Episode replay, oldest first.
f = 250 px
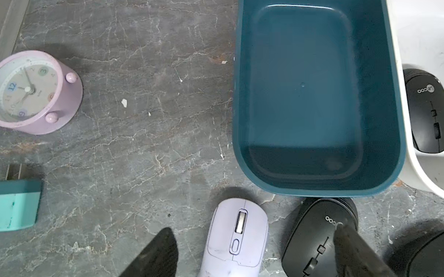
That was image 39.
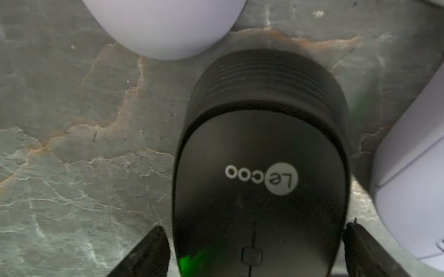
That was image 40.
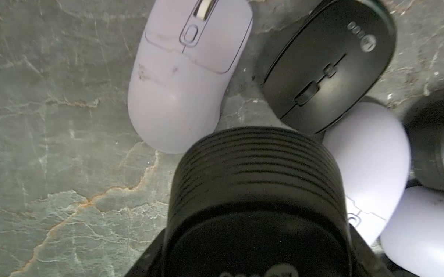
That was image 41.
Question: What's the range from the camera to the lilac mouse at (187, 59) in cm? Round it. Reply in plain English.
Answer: Estimated at 14 centimeters.

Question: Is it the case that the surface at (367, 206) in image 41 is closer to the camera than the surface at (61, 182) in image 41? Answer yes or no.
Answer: yes

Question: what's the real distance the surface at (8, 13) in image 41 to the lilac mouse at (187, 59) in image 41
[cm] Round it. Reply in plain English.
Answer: About 13 centimeters.

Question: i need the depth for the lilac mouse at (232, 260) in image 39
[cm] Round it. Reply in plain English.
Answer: Around 24 centimeters.

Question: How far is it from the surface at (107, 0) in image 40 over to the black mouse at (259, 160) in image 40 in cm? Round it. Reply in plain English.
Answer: They're about 6 centimeters apart.

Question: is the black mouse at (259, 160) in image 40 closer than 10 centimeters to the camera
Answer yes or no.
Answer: yes

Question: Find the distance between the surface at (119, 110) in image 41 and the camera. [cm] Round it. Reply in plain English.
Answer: Maybe 18 centimeters.

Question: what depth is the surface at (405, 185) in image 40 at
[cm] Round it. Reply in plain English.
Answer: 7 centimeters from the camera.

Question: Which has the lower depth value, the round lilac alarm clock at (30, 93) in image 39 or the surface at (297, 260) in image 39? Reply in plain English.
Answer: Should be the surface at (297, 260) in image 39.

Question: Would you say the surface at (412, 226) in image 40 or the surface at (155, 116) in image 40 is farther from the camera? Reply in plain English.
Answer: The surface at (155, 116) in image 40 is further.

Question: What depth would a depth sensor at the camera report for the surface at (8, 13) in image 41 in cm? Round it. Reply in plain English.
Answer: Approximately 18 centimeters.

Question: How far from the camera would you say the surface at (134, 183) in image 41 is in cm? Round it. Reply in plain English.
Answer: Estimated at 19 centimeters.

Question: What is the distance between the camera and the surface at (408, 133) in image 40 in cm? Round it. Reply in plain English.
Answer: Roughly 7 centimeters.

